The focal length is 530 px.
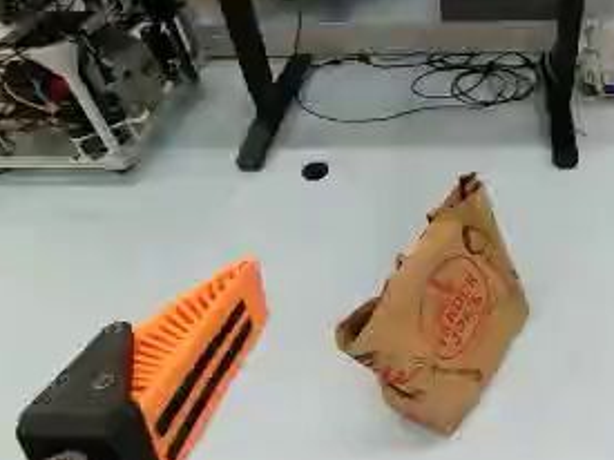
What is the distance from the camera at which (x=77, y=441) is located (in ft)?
0.368

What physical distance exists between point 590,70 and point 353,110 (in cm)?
76.5

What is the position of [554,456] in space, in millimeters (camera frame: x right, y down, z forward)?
(426, 403, 912)

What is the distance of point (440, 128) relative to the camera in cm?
156.4

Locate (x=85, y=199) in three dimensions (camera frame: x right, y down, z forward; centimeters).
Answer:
(-54.1, -9.1, 163.1)

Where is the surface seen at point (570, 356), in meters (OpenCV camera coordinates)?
(0.515, 0.262, 1.013)

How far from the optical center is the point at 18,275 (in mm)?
1493

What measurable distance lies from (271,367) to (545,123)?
100.2cm

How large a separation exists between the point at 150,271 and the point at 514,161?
935mm

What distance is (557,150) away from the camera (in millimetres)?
1355

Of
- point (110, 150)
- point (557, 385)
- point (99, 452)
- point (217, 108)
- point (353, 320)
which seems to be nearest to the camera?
point (99, 452)

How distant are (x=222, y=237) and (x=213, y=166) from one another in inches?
11.09

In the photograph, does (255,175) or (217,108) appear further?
(217,108)

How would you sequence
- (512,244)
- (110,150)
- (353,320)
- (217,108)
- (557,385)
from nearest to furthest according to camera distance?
1. (353,320)
2. (557,385)
3. (512,244)
4. (110,150)
5. (217,108)

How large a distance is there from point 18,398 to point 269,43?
125.4cm

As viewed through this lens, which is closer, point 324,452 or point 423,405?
point 423,405

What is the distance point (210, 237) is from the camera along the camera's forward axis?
1444 mm

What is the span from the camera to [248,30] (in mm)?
1448

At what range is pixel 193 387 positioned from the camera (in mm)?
130

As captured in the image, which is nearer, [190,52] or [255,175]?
[255,175]

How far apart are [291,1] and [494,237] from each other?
1247 mm

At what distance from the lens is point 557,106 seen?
1.407 m

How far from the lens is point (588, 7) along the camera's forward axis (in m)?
1.381
